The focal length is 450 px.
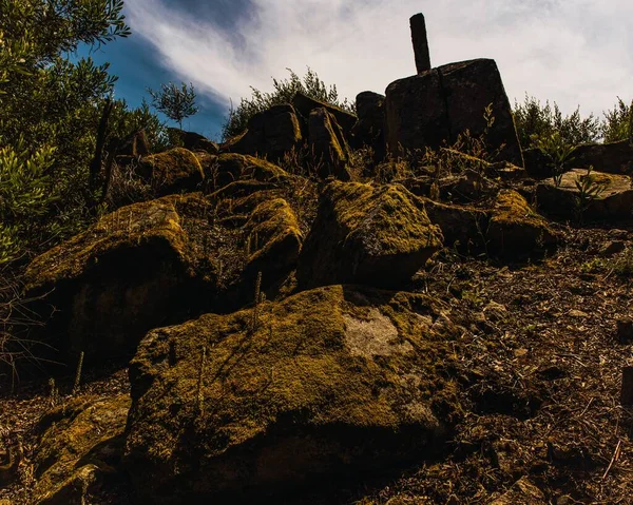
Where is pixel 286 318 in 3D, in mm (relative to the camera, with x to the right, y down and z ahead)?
(-222, 491, 3359)

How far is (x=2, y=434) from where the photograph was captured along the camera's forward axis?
3.97 m

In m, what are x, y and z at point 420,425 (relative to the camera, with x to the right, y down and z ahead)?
(0.63, 1.05, 2.76)

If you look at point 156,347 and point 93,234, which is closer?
point 156,347

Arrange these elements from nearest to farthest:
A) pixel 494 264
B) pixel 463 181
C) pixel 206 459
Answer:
pixel 206 459, pixel 494 264, pixel 463 181

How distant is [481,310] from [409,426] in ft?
5.48

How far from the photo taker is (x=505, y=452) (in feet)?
8.86

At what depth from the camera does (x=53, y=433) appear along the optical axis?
12.5 ft

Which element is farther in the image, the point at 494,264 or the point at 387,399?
the point at 494,264

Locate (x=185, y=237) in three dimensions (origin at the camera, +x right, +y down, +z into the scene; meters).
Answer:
(-1.55, -0.17, 5.36)

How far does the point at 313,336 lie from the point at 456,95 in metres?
6.31

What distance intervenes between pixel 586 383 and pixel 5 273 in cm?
596

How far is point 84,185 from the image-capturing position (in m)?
7.29

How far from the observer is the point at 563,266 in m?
4.62

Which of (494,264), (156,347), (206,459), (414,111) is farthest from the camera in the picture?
(414,111)

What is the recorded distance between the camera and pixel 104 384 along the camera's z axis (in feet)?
14.8

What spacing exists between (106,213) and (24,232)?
3.50ft

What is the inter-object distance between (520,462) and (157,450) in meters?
2.11

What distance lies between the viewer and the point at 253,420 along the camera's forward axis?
2.67 m

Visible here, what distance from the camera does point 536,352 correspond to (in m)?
3.46

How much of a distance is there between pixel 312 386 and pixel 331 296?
0.84 meters

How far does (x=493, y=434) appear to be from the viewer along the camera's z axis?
2834 millimetres

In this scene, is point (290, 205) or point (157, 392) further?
point (290, 205)
